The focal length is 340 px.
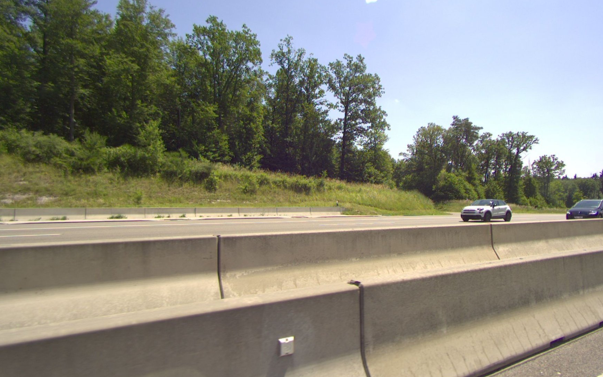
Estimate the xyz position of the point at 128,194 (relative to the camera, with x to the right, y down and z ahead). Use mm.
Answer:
(-13601, 424, 26826)

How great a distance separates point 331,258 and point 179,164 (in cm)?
2781

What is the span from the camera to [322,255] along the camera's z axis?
5189 millimetres

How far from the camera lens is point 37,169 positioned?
1018 inches

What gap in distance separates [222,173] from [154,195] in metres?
7.46

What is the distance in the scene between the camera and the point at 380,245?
19.0 ft

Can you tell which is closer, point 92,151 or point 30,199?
point 30,199

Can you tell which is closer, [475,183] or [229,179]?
[229,179]

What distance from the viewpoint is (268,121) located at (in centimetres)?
5634

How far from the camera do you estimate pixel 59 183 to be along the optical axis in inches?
994

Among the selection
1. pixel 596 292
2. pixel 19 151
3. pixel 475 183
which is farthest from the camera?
pixel 475 183

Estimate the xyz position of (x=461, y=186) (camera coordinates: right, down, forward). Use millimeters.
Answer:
(33456, -333, 71565)

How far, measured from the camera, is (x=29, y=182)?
960 inches

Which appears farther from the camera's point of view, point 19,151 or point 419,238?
point 19,151

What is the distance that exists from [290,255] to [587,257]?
381 cm

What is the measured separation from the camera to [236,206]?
27.7m

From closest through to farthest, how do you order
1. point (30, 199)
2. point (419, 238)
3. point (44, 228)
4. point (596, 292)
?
point (596, 292) → point (419, 238) → point (44, 228) → point (30, 199)

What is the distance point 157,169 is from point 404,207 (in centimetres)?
2649

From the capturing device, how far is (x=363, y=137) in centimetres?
5841

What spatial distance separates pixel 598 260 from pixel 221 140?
140 feet

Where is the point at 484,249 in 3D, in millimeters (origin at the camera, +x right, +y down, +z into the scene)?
(3856, 1226, 7208)

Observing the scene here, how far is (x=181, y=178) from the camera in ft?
101

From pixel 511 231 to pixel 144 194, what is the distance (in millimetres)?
26115
